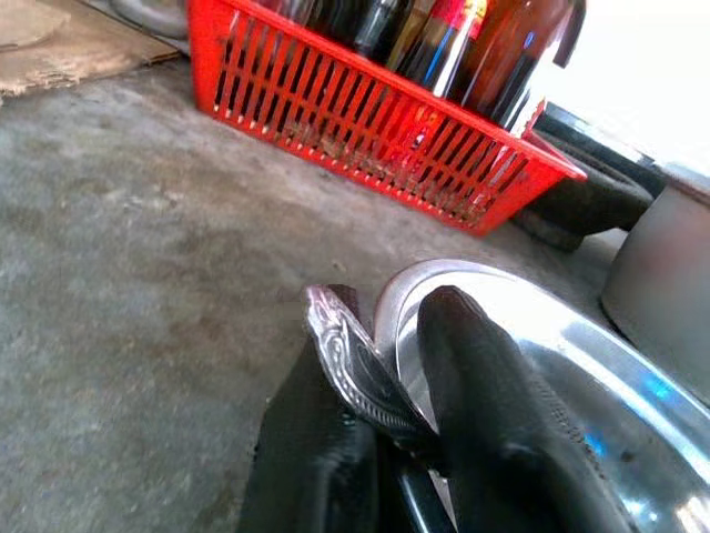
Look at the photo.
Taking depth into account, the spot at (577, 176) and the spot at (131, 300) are 289 millimeters apart.
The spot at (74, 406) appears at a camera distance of 115 millimeters.
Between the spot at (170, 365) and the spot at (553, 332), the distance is 145 millimeters.
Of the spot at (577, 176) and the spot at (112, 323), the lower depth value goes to the spot at (112, 323).
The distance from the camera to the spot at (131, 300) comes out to 153 millimeters.
